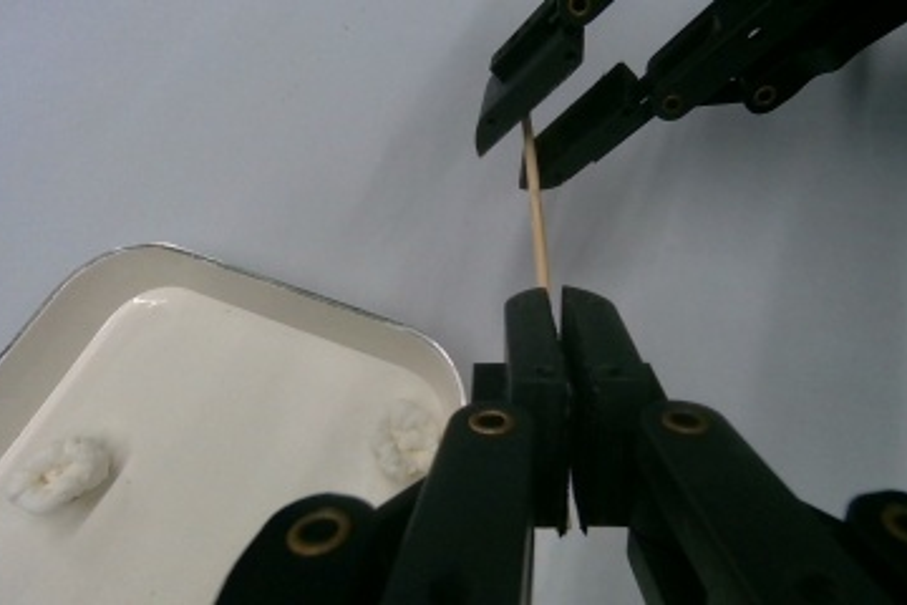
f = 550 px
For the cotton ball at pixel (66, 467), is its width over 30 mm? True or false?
False.
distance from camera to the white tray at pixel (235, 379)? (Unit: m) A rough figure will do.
0.18 m.
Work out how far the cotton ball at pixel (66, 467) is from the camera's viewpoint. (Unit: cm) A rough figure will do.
16 cm.
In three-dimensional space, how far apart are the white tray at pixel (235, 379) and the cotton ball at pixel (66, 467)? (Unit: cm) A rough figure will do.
5 cm.
